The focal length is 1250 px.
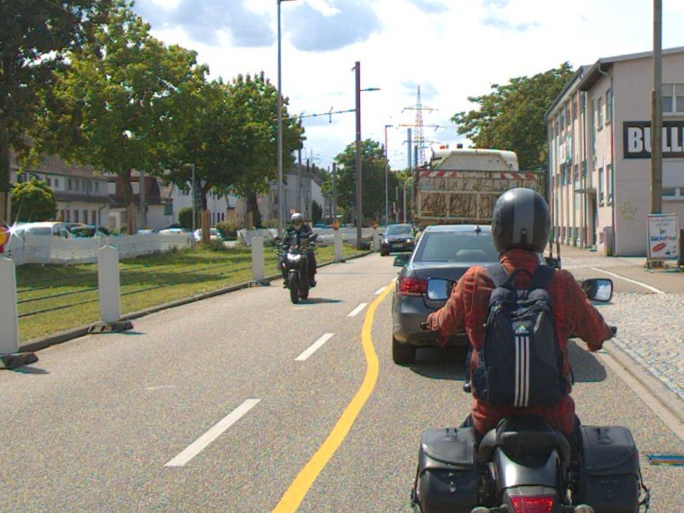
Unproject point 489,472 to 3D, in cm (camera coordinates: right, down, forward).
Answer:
(53, 75, 450)

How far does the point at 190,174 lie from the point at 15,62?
103 feet

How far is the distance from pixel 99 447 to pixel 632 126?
42107mm

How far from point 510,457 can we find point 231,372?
348 inches

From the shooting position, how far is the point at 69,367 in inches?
572

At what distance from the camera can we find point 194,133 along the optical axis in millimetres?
72502

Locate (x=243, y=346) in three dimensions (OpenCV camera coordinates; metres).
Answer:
(-1.21, 1.06, 15.82)

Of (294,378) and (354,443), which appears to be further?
(294,378)

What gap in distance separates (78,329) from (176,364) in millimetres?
4798

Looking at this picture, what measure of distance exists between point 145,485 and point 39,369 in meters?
7.25

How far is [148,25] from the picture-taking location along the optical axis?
62872 millimetres

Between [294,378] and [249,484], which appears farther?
[294,378]

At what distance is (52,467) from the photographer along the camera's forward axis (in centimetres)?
834

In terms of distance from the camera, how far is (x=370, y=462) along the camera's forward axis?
26.8 feet

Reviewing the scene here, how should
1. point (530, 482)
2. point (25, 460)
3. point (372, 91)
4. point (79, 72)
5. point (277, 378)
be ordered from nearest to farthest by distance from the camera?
point (530, 482) → point (25, 460) → point (277, 378) → point (79, 72) → point (372, 91)

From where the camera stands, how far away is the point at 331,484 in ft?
25.0

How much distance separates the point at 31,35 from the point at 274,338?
2672cm

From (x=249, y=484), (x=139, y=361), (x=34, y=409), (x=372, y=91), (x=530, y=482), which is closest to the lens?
(x=530, y=482)

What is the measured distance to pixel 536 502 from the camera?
4195 millimetres

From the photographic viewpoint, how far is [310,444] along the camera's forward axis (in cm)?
879

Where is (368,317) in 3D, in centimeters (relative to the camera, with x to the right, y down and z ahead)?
(43, 91, 1976)

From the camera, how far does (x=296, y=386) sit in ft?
39.0

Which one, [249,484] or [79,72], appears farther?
[79,72]
